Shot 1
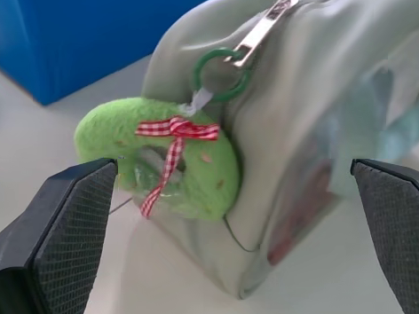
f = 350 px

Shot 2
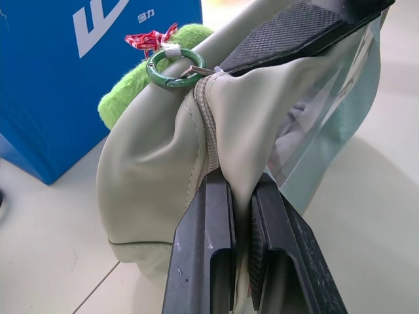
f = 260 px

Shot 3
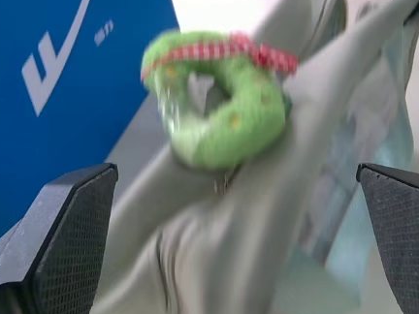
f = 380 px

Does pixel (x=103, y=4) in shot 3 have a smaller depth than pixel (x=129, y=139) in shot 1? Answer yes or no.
No.

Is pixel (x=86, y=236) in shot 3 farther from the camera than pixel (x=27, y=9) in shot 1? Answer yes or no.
No.

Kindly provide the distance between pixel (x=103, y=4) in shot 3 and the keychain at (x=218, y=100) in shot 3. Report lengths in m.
0.216

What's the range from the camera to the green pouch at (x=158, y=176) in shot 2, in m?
0.103

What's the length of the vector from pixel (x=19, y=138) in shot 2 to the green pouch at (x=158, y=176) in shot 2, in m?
0.188

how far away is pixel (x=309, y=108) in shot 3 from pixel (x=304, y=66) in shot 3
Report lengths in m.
0.028

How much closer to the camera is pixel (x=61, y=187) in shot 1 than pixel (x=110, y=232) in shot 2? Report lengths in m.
0.047

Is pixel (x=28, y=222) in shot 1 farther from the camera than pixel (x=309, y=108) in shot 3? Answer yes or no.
No.

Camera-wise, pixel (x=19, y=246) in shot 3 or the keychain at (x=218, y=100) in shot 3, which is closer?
pixel (x=19, y=246) in shot 3

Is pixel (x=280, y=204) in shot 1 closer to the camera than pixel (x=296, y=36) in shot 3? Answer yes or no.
Yes.

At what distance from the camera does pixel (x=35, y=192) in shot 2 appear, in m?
0.266

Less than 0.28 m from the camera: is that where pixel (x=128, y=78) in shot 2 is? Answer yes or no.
Yes.

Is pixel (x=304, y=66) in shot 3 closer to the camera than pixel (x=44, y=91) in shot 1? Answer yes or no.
Yes.

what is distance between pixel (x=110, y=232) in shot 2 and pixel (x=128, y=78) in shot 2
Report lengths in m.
0.072

